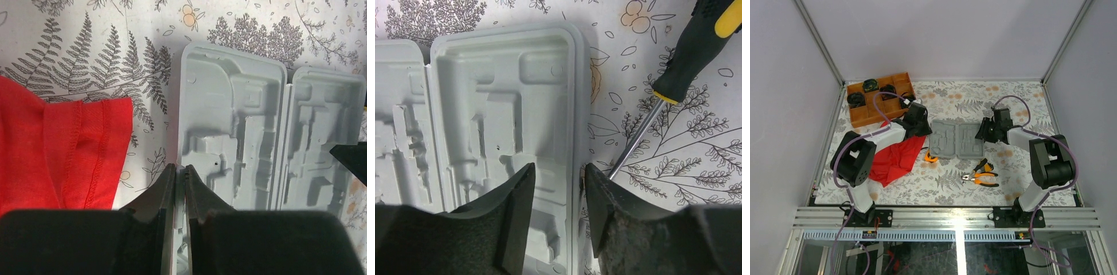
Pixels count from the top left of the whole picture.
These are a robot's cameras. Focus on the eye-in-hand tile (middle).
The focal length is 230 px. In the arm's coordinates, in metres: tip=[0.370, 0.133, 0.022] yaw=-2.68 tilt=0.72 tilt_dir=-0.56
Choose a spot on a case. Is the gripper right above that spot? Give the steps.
Case: pixel (501, 103)
Going straight down, the gripper lands at: (559, 168)
Gap right in the image: about -0.038 m
Gap up in the image: about 0.042 m
Image right, in the arm's axes = (cos(yaw), sin(yaw)) = (cos(-2.68), sin(-2.68)) = (-0.895, -0.445)
Image up, in the arm's axes = (-sin(yaw), cos(yaw)) = (0.445, -0.895)
Move = gap right * image right + gap up * image up = -0.038 * (-0.895, -0.445) + 0.042 * (0.445, -0.895) = (0.053, -0.021) m
New position = tip + move = (0.370, 0.133) + (0.053, -0.021) = (0.423, 0.112) m
Length of the move = sqrt(0.053^2 + (-0.021)^2) = 0.057 m
Lined up (within 0.02 m)? 0.057 >= 0.02, so no
